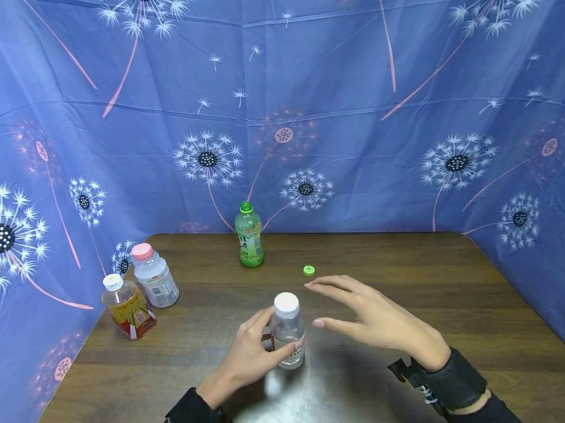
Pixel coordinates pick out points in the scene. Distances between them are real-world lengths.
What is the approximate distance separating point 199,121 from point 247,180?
197 millimetres

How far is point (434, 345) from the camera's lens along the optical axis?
36.3 cm

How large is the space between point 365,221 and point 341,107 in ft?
1.248

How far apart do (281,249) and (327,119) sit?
0.412m

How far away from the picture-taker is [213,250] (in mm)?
790

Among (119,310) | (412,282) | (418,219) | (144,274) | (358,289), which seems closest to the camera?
(358,289)

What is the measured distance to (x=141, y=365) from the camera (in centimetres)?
51.7

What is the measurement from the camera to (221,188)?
0.734 m

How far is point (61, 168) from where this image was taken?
21.79 inches

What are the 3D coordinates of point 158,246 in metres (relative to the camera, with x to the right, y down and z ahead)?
(-0.370, 0.116, 0.792)

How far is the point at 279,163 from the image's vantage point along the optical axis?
26.80 inches

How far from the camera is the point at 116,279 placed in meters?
0.472

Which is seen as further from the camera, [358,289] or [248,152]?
[248,152]

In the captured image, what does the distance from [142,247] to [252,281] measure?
0.283m

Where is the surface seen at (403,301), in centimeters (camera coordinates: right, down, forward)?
(28.2, 23.3, 65.5)

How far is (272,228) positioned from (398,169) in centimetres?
38.1

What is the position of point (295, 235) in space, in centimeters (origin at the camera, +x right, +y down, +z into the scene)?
(3.9, 8.4, 85.9)

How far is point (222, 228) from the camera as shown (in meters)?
0.837

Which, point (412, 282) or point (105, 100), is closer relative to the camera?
point (105, 100)

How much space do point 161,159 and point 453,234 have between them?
2.832 ft

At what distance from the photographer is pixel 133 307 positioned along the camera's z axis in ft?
1.681

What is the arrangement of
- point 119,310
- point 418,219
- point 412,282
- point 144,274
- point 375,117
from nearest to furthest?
point 119,310, point 144,274, point 375,117, point 412,282, point 418,219

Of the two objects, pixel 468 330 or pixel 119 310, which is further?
pixel 468 330
